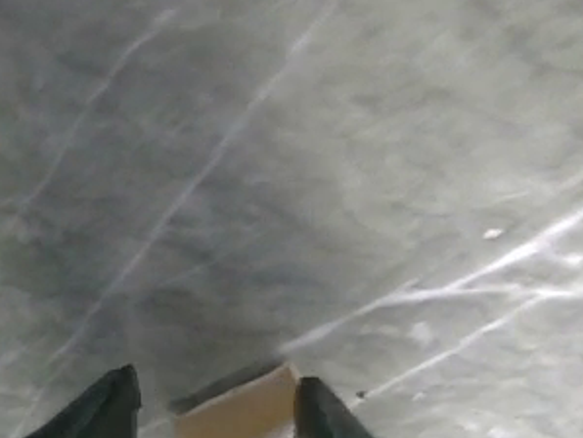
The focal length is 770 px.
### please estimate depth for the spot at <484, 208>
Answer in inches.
About 6.4 inches.

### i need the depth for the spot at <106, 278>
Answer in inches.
5.4 inches.

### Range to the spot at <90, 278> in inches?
That's 5.4 inches.

